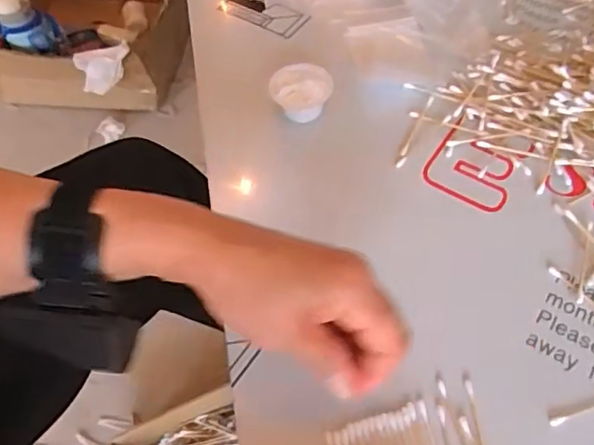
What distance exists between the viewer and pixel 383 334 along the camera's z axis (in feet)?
0.888

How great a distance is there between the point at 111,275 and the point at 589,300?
0.319 m

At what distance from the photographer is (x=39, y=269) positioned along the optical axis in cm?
27.6

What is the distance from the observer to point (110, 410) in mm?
822

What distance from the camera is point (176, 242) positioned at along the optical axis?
0.877ft

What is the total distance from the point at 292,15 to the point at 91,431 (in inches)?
25.00

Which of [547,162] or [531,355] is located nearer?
[531,355]

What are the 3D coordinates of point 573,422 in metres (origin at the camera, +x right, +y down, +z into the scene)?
(0.173, 0.126, 0.344)

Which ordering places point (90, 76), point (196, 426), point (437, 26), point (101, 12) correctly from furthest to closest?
point (101, 12) → point (90, 76) → point (196, 426) → point (437, 26)

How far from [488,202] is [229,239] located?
0.834 ft

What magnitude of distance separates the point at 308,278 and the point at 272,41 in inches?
14.35

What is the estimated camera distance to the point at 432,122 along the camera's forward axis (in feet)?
1.581

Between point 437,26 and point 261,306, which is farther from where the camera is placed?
point 437,26

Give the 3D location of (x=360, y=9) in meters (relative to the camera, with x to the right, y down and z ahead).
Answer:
(0.066, -0.219, 0.566)

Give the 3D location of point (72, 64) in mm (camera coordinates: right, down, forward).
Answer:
(-432, -304, 1068)

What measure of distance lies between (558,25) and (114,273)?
0.495 metres

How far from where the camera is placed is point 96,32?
3.990 ft

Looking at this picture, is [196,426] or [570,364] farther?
[196,426]

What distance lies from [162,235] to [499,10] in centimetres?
45.0

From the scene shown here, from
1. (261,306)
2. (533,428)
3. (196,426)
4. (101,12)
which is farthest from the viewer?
(101,12)

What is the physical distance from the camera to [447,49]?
51.8 cm

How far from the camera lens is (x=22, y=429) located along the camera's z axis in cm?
42.1

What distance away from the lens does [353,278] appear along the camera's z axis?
264 mm
